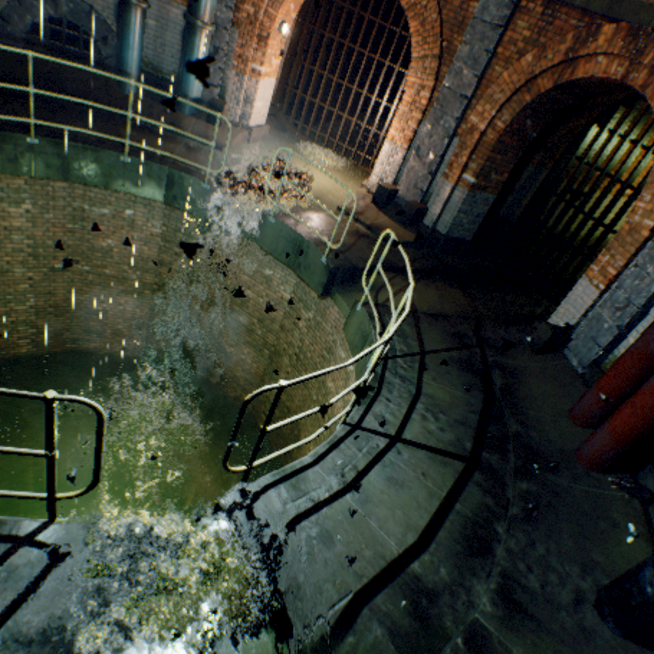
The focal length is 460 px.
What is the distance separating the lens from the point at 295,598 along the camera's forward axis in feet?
10.9

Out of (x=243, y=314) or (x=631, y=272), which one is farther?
(x=243, y=314)

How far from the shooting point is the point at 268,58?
1121cm

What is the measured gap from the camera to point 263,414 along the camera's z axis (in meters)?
11.0

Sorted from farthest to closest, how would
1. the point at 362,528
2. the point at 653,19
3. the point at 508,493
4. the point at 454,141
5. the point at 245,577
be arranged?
the point at 454,141, the point at 653,19, the point at 508,493, the point at 362,528, the point at 245,577

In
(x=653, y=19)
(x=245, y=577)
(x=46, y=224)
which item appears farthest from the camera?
(x=46, y=224)

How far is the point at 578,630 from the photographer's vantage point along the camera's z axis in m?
3.61

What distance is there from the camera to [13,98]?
353 inches

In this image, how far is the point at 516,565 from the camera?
4.05m

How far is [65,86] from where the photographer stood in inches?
394

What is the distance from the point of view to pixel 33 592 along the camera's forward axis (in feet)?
9.13

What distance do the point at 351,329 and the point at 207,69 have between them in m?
7.06

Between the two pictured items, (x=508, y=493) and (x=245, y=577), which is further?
(x=508, y=493)

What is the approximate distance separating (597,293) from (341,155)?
29.9 feet

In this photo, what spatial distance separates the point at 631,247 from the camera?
22.7 feet

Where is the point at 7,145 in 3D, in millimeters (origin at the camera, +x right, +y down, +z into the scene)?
(-5184, -2892, 7878)

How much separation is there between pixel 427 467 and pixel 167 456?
35.9ft

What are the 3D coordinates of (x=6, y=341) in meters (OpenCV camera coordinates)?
(-6.98, 0.36, 10.12)

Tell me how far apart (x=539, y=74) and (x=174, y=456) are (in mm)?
12923

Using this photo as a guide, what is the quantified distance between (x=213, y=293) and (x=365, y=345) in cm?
498

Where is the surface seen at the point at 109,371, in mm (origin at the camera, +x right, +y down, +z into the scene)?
(-5595, 1202, 11870)

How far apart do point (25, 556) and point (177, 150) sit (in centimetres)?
870

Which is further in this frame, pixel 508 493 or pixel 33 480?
pixel 33 480
